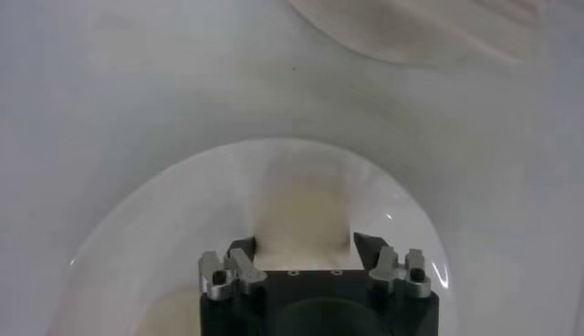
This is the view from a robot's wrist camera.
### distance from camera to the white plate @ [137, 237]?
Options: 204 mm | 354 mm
204 mm

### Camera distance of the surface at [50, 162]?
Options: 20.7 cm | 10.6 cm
20.7 cm

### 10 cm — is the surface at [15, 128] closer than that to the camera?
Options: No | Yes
No

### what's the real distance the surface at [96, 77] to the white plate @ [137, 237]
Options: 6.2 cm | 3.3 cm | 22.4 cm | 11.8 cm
11.8 cm

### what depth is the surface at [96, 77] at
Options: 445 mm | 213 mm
213 mm

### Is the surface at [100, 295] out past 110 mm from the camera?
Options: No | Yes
Yes

